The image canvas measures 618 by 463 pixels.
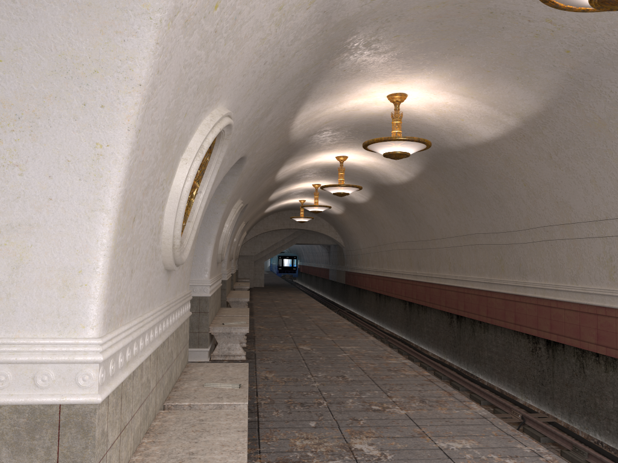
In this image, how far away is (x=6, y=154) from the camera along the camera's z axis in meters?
2.09

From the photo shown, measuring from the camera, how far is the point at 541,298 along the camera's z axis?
9133mm

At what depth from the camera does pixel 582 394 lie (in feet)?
26.7

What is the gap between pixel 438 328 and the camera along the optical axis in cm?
1440

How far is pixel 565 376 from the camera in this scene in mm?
8611

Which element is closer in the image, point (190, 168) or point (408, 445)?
point (190, 168)

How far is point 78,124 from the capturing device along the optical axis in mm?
2083

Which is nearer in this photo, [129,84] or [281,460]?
[129,84]

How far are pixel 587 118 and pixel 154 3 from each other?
6.06 meters

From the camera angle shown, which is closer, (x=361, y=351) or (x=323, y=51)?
(x=323, y=51)

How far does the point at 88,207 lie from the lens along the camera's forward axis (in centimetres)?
217

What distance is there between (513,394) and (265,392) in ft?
20.0

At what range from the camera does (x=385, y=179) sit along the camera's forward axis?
14090 millimetres

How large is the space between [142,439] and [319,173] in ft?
40.8

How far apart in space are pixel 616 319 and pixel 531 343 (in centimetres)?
251

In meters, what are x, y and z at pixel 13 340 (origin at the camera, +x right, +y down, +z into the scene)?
(-1.18, 0.43, 2.13)

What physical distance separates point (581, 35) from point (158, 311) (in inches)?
188

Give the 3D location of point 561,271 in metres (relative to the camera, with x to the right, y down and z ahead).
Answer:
(4.04, 0.64, 8.56)

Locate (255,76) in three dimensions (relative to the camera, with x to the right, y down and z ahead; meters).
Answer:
(-0.41, -1.20, 4.13)

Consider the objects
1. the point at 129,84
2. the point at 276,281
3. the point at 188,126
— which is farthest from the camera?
the point at 276,281

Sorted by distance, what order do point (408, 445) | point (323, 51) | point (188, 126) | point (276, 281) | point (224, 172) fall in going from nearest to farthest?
point (188, 126) → point (408, 445) → point (323, 51) → point (224, 172) → point (276, 281)

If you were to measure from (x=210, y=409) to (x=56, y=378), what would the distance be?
1.92m

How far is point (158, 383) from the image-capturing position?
12.0 feet
